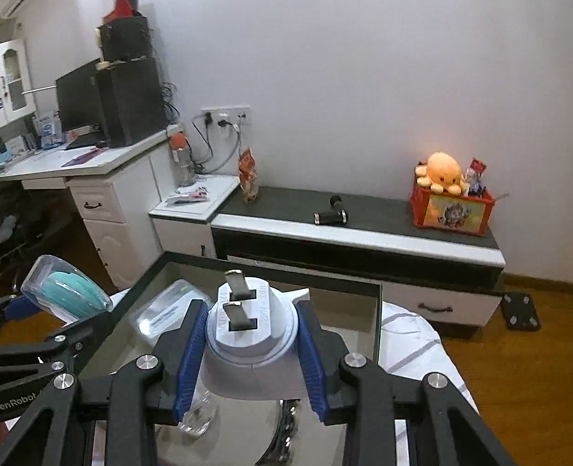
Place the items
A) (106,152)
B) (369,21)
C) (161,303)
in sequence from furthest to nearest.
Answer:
(106,152), (369,21), (161,303)

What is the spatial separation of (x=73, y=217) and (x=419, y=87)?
2.643 m

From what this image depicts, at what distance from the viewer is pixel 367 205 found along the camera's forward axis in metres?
1.175

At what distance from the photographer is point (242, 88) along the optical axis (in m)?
1.129

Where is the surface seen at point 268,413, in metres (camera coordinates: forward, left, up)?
(0.231, 0.012, -0.169)

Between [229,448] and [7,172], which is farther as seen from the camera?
[7,172]

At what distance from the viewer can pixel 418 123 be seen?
3.374 ft

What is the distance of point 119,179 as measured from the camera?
94.6 centimetres

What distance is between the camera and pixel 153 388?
0.203ft

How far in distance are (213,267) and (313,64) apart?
39.28 inches

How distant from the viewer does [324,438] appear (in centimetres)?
20.8

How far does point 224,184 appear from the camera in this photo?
1.290 metres

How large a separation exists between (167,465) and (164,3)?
156.0cm

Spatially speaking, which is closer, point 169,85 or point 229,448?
point 229,448

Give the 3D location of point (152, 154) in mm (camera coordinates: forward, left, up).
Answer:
(1117, 575, 347)

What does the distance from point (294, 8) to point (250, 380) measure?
123.0 cm

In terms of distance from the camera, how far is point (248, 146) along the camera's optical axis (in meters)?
1.278
